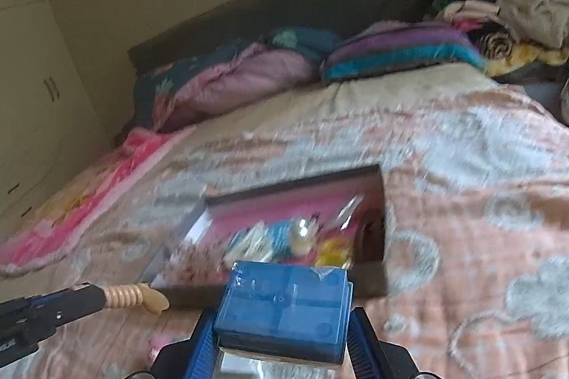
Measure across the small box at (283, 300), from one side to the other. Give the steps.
True span ~ 3.1 cm
Edge pixels: (277, 360), (288, 265)
Span in the image = sqrt((288 - 277)**2 + (360 - 265)**2) = 96 px
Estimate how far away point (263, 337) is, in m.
0.097
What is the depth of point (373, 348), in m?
0.089
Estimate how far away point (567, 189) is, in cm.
30.9
